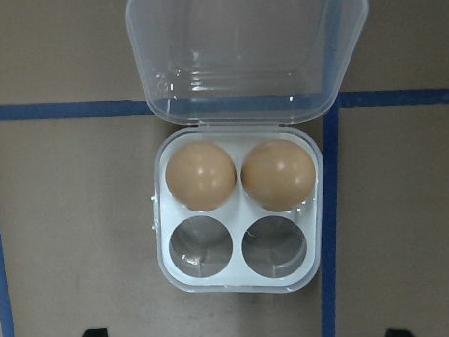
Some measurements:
What's the egg at x=277, y=168's width?
Answer:
4.0 cm
I'd like the distance from the camera to the egg at x=277, y=168.
Answer:
24.4 cm
